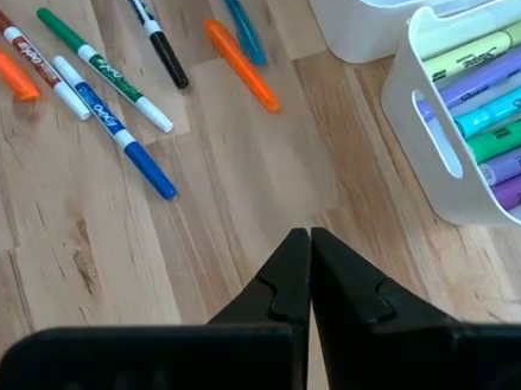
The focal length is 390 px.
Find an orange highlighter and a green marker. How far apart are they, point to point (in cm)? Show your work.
Orange highlighter: pixel (218, 34), depth ≈ 28.9 cm
Green marker: pixel (76, 44), depth ≈ 28.2 cm
Gap in the image plane ≈ 10.5 cm
Depth gap = 28.9 − 28.2 = 0.7 cm
Total distance = √(gap in the image plane² + depth gap²) = √(10.5² + 0.7²) = 10.5 cm
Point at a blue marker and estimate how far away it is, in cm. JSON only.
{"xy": [121, 135], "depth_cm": 26.6}
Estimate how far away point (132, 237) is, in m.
0.262
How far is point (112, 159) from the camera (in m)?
0.273
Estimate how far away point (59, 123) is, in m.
0.277
